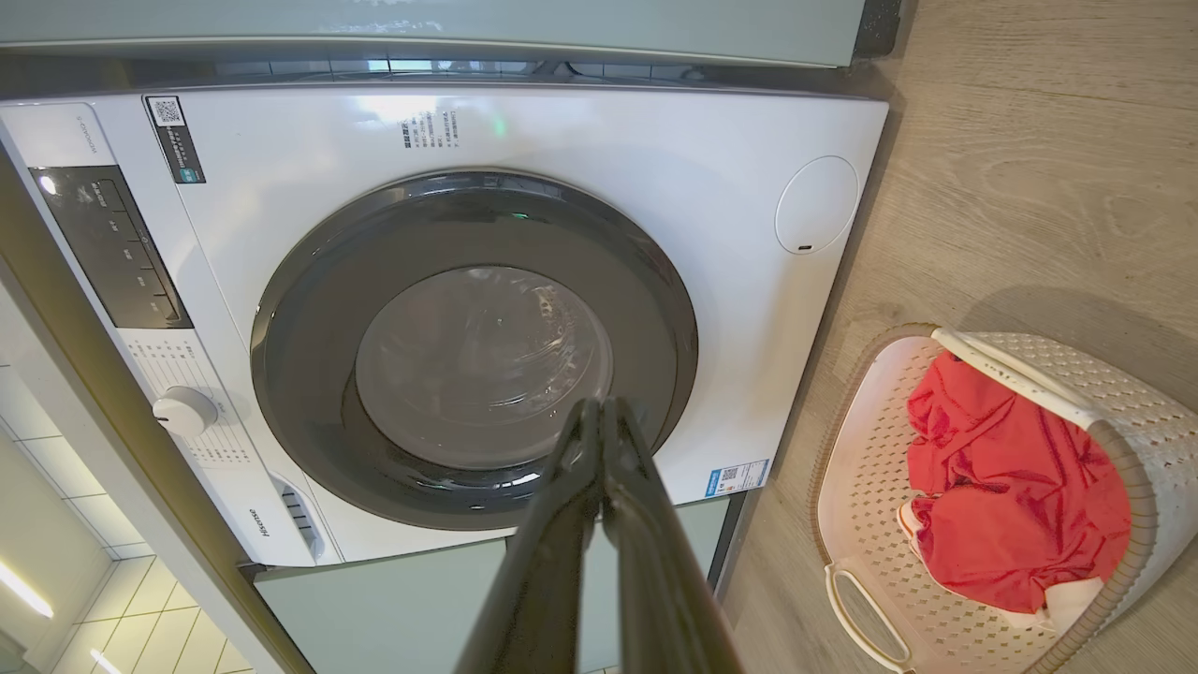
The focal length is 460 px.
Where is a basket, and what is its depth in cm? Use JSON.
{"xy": [955, 637], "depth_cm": 40.9}
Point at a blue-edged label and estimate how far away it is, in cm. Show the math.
Position in the image: (734, 478)
Edges: (707, 484), (767, 472)
Size in the image = sqrt((767 - 707)**2 + (484 - 472)**2) = 61 px
Real size ~ 10.8 cm
Depth = focal length * real size / size in the image = 460 * 10.8 / 61 = 81.4 cm
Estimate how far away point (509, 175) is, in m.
0.413
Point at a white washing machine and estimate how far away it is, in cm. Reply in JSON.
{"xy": [388, 265], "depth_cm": 44.7}
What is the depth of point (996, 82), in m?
0.419
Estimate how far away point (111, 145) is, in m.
0.374
